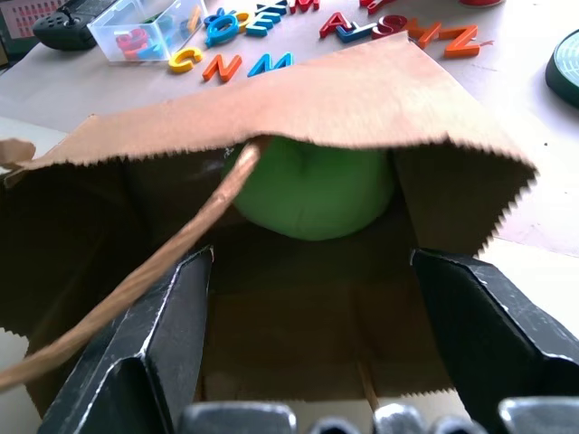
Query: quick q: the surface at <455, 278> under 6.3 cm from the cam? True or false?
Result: false
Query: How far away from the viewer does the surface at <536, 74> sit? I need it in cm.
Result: 25.0 cm
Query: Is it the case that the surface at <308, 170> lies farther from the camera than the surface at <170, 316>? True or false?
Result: true
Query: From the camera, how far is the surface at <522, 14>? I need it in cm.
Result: 29.3 cm
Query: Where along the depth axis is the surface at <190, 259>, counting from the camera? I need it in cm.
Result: 8.2 cm
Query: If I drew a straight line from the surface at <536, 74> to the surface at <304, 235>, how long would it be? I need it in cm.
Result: 22.6 cm
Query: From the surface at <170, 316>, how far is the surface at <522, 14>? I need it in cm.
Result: 36.7 cm
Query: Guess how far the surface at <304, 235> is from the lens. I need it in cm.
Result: 15.0 cm
